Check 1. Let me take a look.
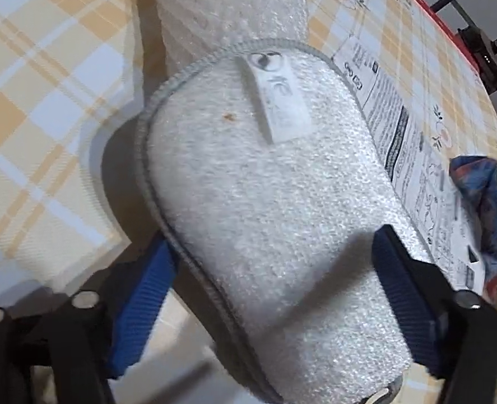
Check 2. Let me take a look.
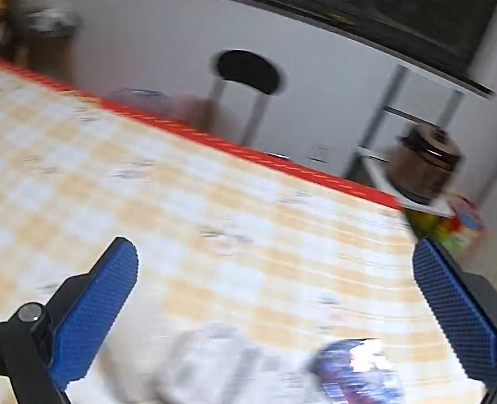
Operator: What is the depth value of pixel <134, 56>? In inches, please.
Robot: 51.1 in
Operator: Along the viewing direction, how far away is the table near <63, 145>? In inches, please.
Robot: 20.5 in
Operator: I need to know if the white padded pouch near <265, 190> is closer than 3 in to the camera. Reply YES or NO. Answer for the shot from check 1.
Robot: NO
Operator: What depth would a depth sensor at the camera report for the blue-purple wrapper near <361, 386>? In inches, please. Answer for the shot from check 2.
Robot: 12.5 in
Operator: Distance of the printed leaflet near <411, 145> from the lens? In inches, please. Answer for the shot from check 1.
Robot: 7.3 in
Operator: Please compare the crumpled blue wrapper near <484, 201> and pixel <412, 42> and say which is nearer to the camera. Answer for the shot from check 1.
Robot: the crumpled blue wrapper near <484, 201>
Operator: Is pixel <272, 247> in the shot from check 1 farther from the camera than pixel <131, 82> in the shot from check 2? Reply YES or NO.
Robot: NO
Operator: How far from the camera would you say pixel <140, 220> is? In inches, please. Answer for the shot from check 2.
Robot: 18.2 in
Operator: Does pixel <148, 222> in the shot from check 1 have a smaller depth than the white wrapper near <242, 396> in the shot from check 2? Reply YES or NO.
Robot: YES
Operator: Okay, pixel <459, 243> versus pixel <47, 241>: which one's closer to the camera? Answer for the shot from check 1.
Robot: pixel <47, 241>
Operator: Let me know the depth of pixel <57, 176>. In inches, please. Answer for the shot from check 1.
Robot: 4.7 in
